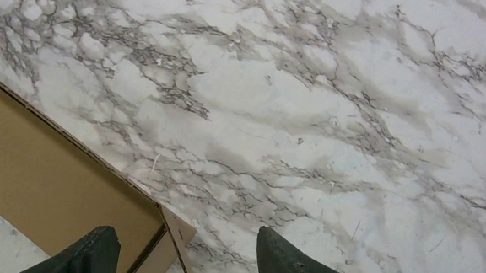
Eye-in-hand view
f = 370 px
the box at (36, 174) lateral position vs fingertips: Left by 90 millimetres
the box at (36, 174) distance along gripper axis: 63 millimetres
